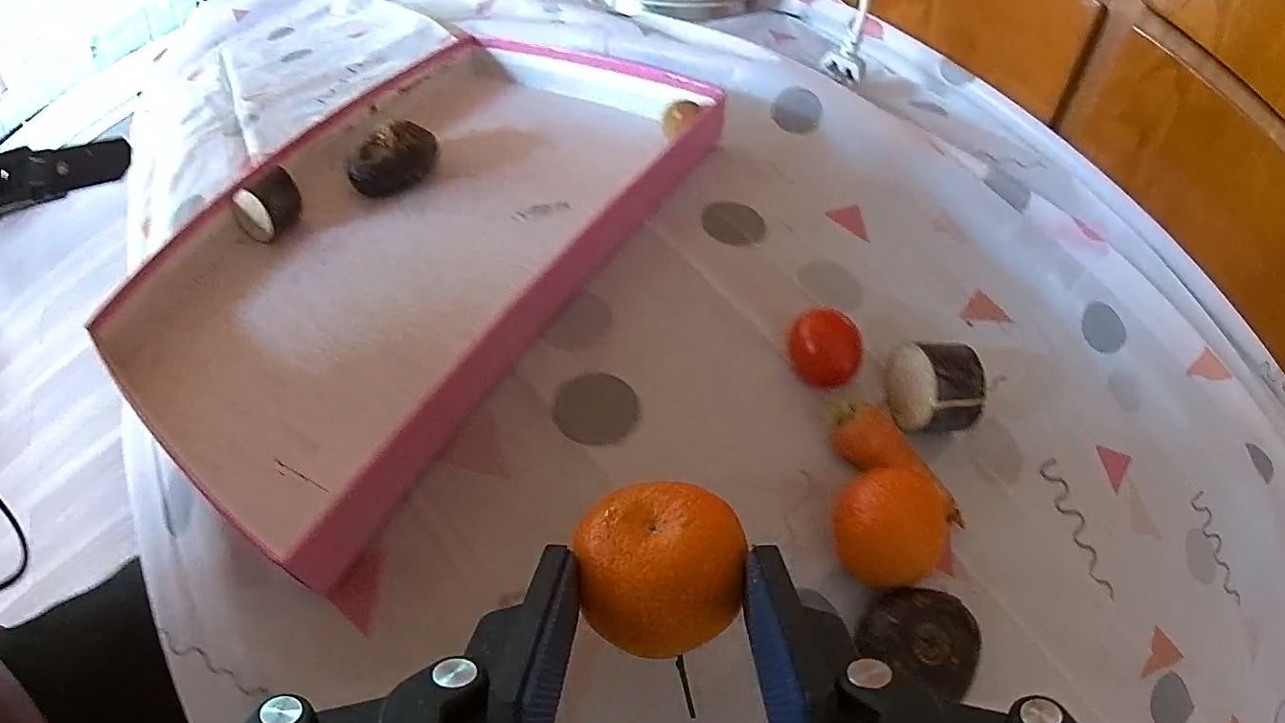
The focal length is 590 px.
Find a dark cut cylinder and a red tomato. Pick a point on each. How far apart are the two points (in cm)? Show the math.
Dark cut cylinder: pixel (939, 386), depth ~ 19.3 cm
Red tomato: pixel (824, 348), depth ~ 21.1 cm
Gap in the image plane ~ 4.2 cm
Depth gap = 21.1 - 19.3 = 1.8 cm
Distance = sqrt(gap in the image plane**2 + depth gap**2) = sqrt(4.2**2 + 1.8**2) = 4.6 cm
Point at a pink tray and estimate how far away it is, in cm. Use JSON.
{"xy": [519, 301], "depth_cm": 18.9}
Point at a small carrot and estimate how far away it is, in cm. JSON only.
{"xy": [875, 437], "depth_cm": 19.5}
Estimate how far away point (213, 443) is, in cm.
18.0
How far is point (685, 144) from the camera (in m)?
0.260
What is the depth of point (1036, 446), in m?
0.221
